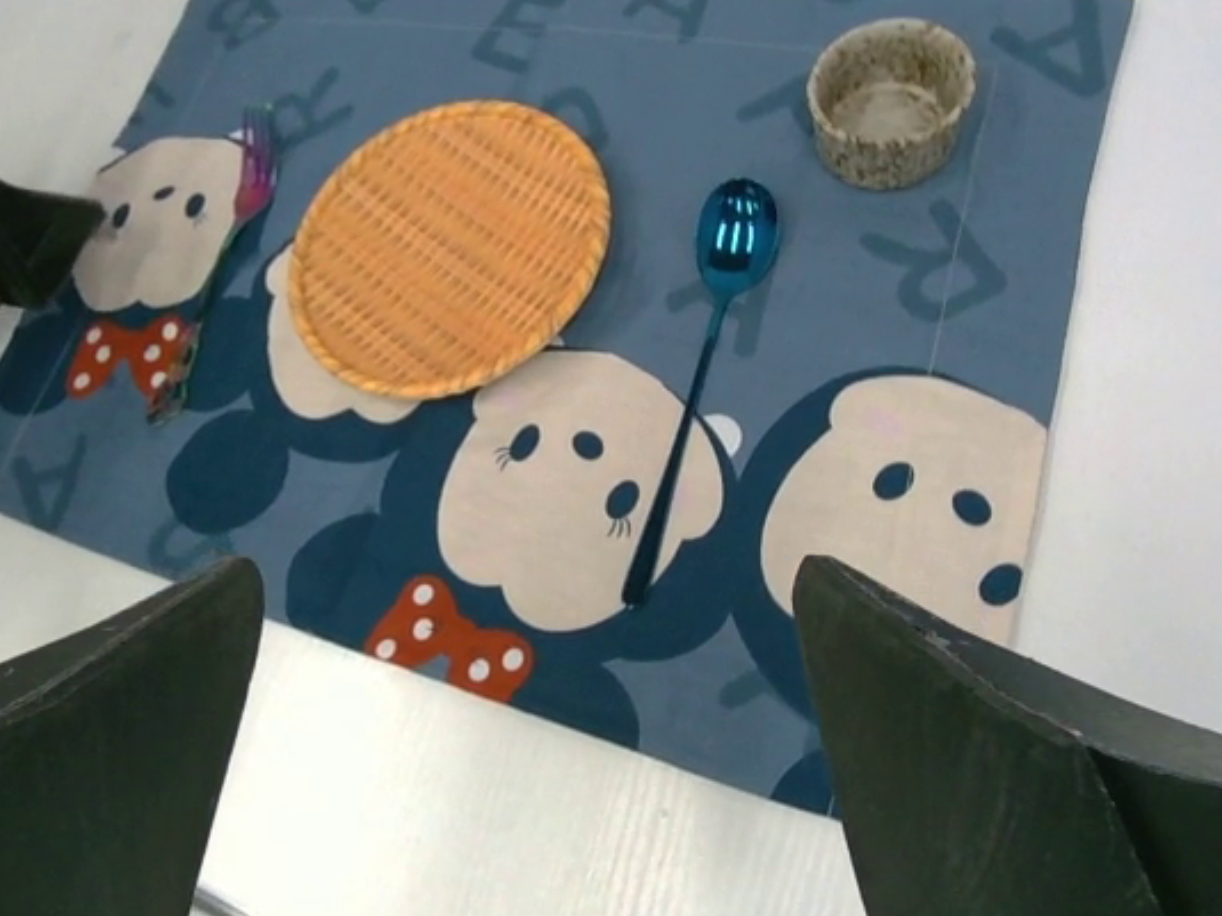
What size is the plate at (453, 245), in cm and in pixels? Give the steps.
True size ≈ 17.8 cm
Edge pixels: (305, 344), (592, 153)
Size in the image = √((592 − 305)² + (344 − 153)²) = 345 px
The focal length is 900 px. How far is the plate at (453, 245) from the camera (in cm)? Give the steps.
Depth = focal length × true size ÷ size in the image = 900 × 17.8 ÷ 345 = 46.4 cm
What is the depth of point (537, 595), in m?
0.40
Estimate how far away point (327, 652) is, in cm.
42.4
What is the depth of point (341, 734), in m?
0.41
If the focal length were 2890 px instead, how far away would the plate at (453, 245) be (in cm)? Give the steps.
Depth = focal length × true size ÷ size in the image = 2890 × 17.8 ÷ 345 = 149.1 cm
